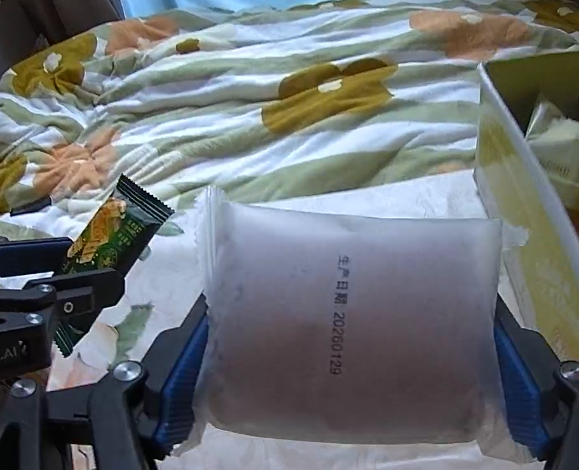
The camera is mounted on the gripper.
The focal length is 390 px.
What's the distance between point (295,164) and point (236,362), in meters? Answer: 0.575 meters.
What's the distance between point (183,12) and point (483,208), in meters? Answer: 1.206 meters.
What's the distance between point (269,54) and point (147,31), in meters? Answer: 0.511 meters.
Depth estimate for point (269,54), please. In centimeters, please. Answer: 87.3 centimeters.
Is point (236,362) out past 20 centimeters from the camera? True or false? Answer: False.
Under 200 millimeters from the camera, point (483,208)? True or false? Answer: False.
